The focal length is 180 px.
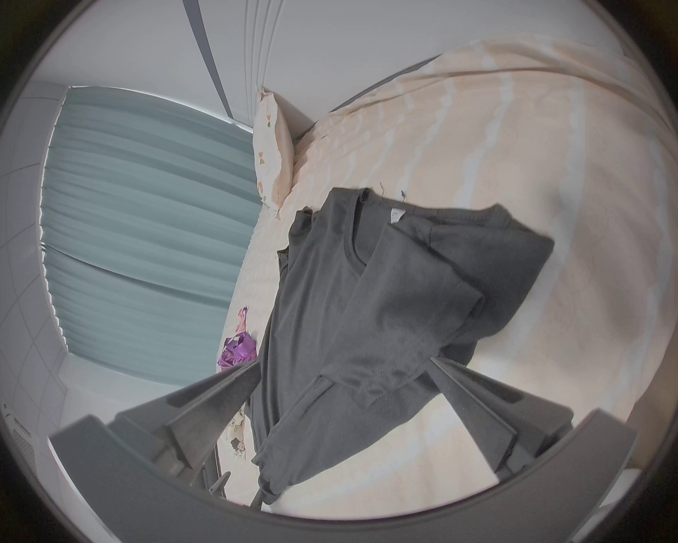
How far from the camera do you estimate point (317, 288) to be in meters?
0.264

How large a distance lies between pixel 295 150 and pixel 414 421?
90.0cm

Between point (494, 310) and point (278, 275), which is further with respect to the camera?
point (278, 275)

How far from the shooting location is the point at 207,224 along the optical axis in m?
1.316

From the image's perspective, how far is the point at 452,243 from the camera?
0.121 metres

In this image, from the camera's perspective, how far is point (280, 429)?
24.1 centimetres

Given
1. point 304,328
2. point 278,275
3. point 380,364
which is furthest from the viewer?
point 278,275

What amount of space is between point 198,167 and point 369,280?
167.3 cm

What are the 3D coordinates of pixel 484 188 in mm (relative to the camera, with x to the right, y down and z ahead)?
(110, -62, 107)

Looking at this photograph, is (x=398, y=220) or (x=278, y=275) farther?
(x=278, y=275)

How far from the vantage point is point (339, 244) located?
243 mm

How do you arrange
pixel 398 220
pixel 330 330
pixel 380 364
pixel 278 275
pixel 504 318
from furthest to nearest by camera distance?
pixel 278 275
pixel 330 330
pixel 398 220
pixel 380 364
pixel 504 318

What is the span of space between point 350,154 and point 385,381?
35.7 centimetres

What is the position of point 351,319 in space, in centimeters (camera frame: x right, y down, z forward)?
(1.4, 5.0, 18.6)

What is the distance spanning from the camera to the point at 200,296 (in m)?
1.529

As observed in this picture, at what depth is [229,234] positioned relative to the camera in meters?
1.440

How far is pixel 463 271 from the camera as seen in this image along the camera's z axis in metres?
0.109

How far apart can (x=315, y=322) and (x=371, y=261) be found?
124mm

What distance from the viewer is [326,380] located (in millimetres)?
194

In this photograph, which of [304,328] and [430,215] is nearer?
[430,215]

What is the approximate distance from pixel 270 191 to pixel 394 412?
2.128 ft

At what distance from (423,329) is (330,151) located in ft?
1.478

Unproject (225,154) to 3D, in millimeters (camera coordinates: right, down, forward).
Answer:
(-900, -931, 1163)
